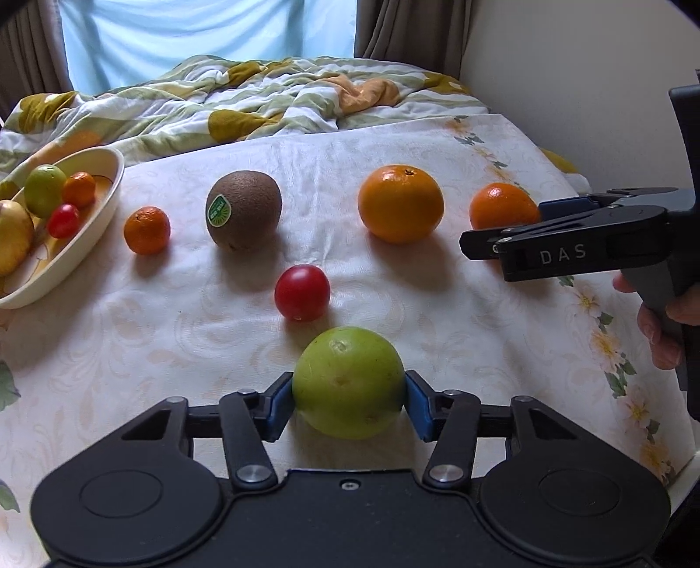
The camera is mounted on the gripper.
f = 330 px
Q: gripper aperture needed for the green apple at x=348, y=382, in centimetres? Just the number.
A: 4.4
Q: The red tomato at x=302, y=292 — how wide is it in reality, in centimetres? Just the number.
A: 3.0
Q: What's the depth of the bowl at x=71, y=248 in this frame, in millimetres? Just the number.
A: 161
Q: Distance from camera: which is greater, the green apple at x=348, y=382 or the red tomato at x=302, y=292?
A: red tomato
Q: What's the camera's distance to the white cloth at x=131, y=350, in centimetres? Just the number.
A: 16.3
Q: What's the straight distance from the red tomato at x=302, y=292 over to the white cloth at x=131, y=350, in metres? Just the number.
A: 0.111
